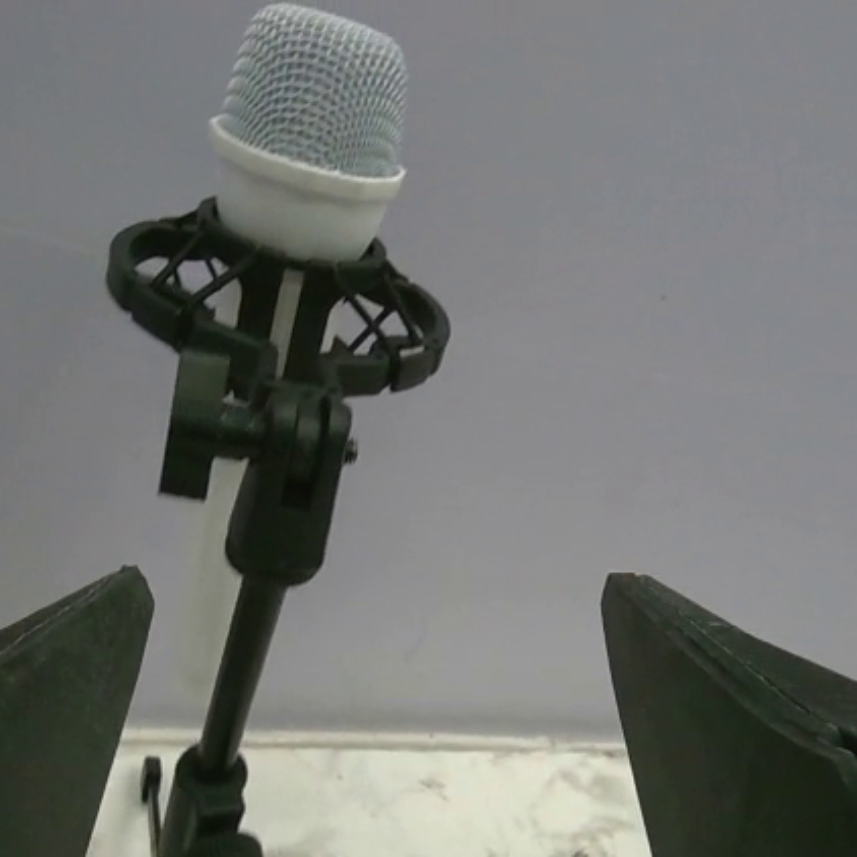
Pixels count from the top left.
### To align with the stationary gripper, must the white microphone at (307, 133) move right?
Yes.

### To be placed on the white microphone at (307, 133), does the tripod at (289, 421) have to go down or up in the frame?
up

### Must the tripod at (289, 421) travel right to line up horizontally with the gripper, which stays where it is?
Yes.

